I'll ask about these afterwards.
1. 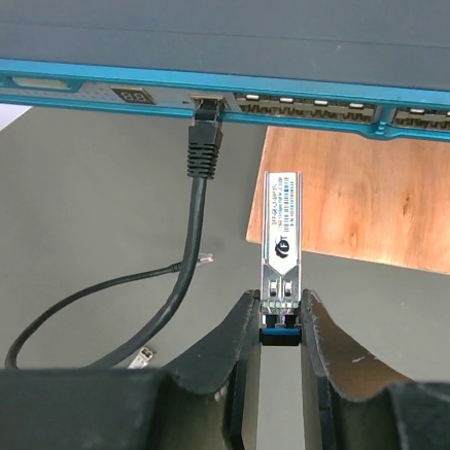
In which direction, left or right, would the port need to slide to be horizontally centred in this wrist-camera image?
Left.
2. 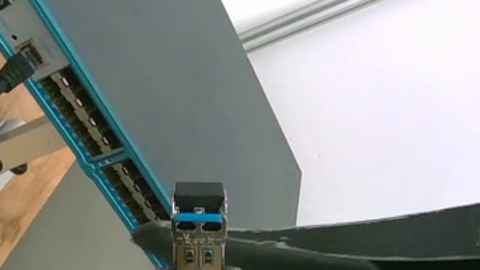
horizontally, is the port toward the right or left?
Left.
